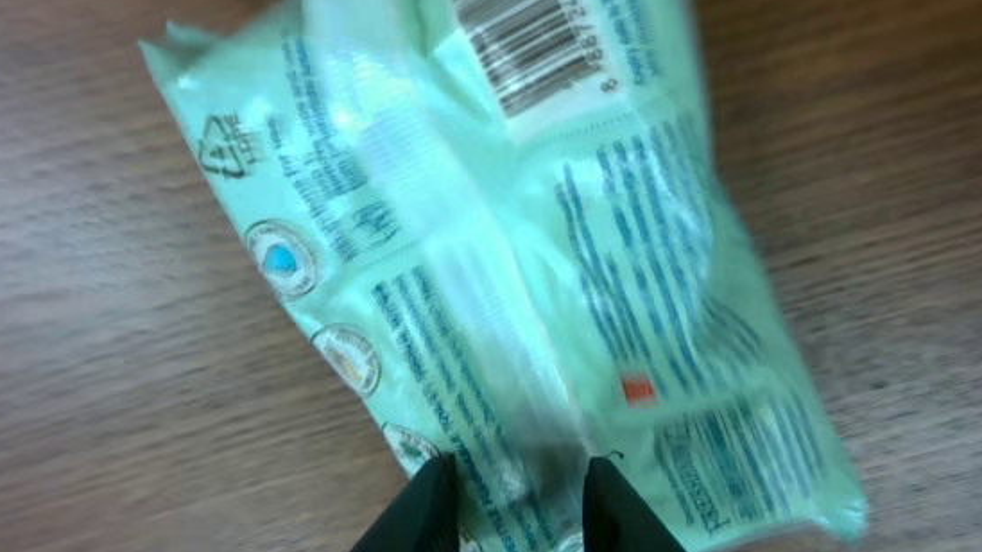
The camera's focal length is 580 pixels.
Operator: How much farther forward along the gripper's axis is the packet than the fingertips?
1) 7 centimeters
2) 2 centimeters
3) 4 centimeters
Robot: 2
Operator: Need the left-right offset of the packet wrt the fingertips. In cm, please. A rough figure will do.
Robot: 1 centimeter to the left
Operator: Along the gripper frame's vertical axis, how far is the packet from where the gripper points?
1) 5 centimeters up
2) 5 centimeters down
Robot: 1
